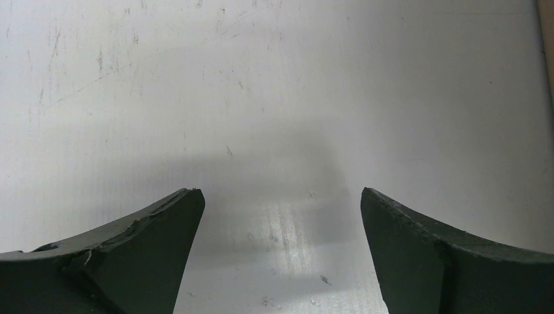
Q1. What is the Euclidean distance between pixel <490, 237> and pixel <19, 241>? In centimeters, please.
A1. 29.8

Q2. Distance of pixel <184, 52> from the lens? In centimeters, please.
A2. 20.4

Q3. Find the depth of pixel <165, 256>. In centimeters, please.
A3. 10.9

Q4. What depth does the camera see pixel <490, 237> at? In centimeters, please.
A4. 19.3

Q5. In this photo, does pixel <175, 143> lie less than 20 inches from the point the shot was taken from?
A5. Yes.

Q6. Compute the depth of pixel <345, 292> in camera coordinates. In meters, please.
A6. 0.175

